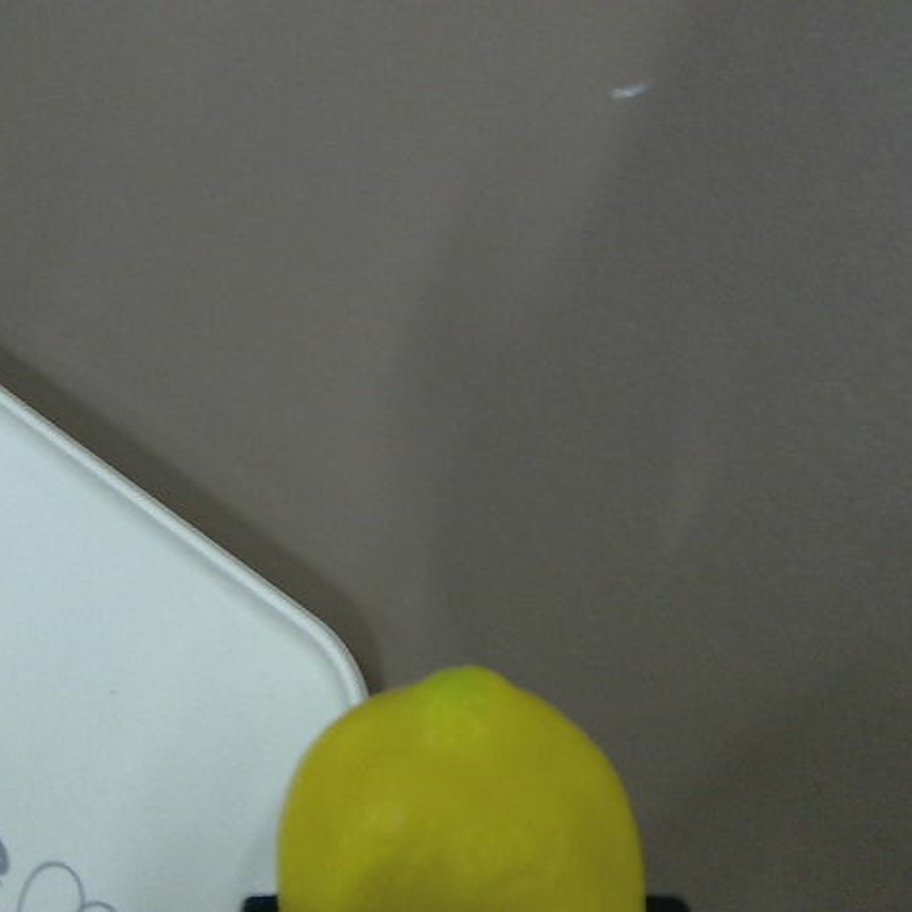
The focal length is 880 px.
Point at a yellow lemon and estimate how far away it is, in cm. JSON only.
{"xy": [453, 797], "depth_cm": 13.3}
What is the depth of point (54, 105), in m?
0.299
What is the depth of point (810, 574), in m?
0.209
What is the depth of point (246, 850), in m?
0.259
